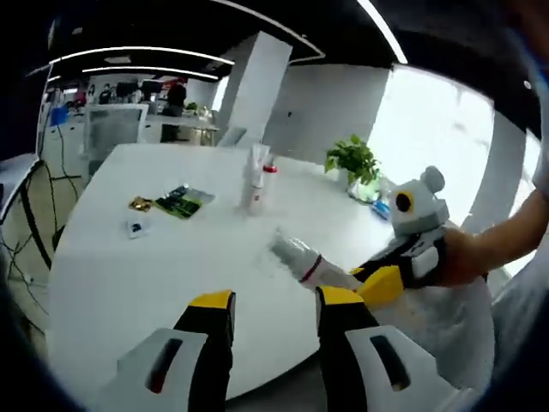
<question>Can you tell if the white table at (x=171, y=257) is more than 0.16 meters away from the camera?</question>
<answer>Yep</answer>
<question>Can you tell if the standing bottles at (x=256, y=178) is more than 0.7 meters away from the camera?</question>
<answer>Nope</answer>
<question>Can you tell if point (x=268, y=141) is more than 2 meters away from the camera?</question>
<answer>Yep</answer>
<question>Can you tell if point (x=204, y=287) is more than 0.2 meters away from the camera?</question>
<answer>Yep</answer>
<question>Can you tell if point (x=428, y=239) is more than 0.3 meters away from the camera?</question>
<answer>Nope</answer>
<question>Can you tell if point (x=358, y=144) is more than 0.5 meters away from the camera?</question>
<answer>Yep</answer>
